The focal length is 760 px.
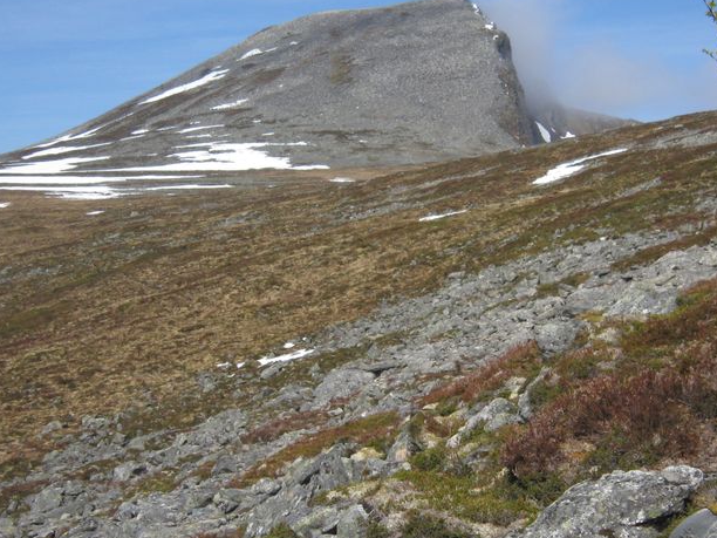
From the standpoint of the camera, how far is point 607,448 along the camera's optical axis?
15315 millimetres

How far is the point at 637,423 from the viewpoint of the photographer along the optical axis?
50.5ft

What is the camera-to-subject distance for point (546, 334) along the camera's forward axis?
23.6 metres

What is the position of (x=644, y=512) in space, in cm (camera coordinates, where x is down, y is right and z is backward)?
(399, 470, -1207)

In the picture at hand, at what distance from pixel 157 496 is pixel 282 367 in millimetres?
11609

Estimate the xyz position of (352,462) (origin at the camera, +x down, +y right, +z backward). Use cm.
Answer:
(513, -11, -2051)

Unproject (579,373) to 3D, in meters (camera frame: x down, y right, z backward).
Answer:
(2.65, 5.62, -18.80)

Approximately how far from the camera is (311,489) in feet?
65.9

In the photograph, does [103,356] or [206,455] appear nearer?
[206,455]

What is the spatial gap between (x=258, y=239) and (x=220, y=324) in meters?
24.4

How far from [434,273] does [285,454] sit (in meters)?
22.1

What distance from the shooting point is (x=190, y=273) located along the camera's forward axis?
61.0 metres

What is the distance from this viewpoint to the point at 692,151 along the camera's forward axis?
60064mm

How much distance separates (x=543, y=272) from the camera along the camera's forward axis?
3880cm

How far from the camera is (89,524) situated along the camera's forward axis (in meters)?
26.5

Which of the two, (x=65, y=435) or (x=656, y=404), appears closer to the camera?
(x=656, y=404)

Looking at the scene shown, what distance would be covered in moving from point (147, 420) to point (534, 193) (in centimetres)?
3937

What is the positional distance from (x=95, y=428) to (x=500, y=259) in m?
23.2

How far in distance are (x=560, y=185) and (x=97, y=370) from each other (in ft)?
131

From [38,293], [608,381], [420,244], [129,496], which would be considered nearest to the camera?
[608,381]

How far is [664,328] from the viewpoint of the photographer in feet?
63.6

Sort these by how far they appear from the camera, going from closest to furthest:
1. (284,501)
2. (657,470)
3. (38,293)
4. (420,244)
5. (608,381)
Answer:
(657,470) < (608,381) < (284,501) < (420,244) < (38,293)

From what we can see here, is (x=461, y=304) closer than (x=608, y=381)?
No
